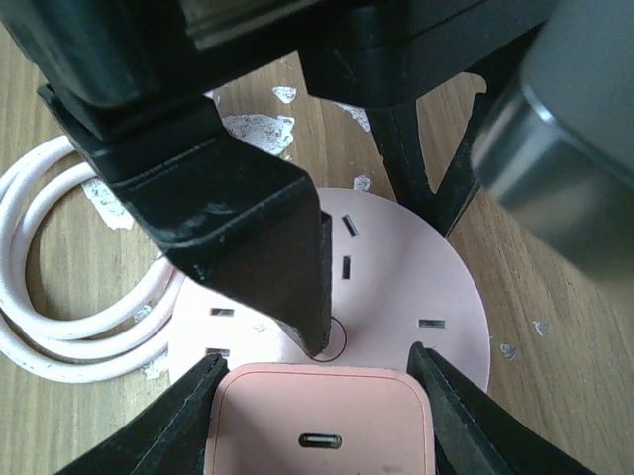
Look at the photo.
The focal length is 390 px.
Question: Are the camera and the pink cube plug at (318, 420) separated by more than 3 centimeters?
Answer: Yep

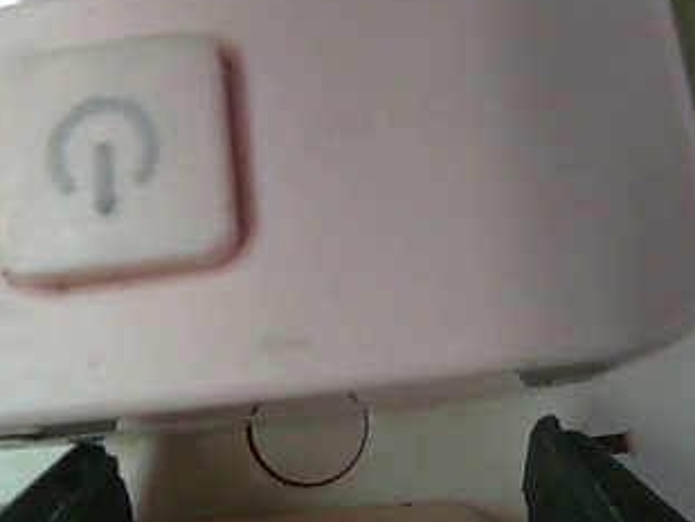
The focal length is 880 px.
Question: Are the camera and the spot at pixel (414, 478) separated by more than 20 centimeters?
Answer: Nope

